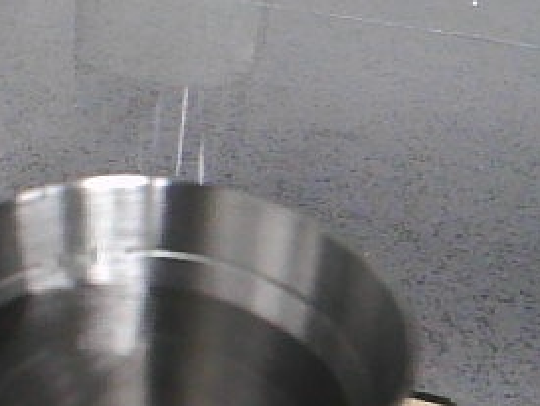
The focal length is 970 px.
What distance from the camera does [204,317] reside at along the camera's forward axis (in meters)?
0.106

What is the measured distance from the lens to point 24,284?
0.102 m

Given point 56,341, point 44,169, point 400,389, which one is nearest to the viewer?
point 400,389

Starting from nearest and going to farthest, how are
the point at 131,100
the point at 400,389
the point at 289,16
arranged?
1. the point at 400,389
2. the point at 131,100
3. the point at 289,16

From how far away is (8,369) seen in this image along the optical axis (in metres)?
0.100

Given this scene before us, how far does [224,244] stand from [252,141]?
0.420m

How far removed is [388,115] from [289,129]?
7.0 cm

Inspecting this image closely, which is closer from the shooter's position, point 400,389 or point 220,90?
point 400,389

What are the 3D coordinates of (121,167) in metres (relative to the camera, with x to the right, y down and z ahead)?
(-0.072, -0.017, 0.473)

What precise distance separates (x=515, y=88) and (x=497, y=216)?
0.192 meters

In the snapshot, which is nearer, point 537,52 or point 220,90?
point 220,90

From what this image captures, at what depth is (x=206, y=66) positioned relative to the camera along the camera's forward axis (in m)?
0.612

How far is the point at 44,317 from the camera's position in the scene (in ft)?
0.338

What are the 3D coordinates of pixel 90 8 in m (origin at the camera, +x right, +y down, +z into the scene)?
(-0.127, -0.138, 0.681)

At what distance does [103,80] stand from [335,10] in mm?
251

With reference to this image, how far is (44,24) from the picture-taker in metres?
0.639

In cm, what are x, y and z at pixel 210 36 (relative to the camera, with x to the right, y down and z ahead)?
(-4.0, -11.4, 66.6)

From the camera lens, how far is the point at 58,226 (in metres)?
0.104

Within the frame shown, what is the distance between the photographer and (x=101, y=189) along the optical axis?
0.349 feet

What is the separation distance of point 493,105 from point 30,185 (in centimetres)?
31.1

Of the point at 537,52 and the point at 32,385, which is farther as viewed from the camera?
the point at 537,52

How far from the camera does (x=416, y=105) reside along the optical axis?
1.989 ft

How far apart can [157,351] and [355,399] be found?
0.076 ft
